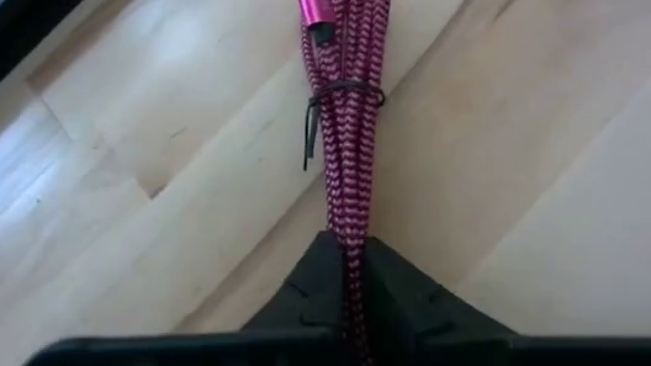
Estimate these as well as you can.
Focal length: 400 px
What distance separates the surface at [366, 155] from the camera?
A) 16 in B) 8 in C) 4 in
C
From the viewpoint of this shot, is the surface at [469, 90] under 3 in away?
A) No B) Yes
A
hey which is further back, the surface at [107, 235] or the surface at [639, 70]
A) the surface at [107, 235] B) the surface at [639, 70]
A
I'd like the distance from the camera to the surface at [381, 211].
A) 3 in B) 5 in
B
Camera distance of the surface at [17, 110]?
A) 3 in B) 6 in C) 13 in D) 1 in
B
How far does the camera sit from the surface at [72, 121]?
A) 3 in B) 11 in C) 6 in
C
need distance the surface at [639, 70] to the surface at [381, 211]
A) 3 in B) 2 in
A
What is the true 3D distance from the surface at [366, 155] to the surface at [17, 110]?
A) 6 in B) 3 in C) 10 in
A
